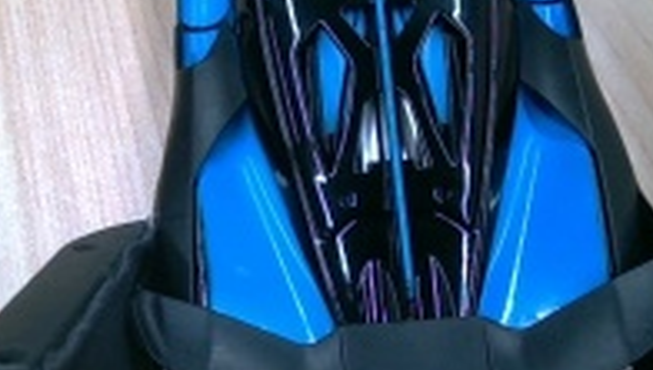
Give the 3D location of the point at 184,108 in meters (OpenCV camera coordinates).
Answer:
(-0.017, -0.009, 0.089)

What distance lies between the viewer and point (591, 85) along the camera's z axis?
0.088 meters

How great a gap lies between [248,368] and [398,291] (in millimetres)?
18

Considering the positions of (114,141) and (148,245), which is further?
(114,141)

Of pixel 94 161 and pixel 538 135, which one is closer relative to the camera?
pixel 538 135

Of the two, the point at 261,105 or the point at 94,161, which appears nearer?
the point at 261,105

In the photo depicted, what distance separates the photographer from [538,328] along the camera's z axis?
0.074m

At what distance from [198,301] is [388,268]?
0.070 ft

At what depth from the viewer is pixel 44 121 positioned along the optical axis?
0.449 feet

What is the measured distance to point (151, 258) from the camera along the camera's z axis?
0.087 metres

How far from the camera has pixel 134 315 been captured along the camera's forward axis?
82mm

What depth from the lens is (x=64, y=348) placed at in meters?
0.067

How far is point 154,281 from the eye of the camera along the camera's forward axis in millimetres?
87

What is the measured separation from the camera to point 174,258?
3.31 inches

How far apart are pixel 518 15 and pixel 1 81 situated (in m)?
0.100

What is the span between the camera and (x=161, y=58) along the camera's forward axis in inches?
5.55

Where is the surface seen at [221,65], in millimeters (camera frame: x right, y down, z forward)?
(-13, -15, 89)

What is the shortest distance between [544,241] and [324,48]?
0.034 meters

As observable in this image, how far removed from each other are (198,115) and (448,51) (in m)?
0.031

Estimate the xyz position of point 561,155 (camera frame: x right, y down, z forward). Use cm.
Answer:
(2.7, -0.3, 8.3)
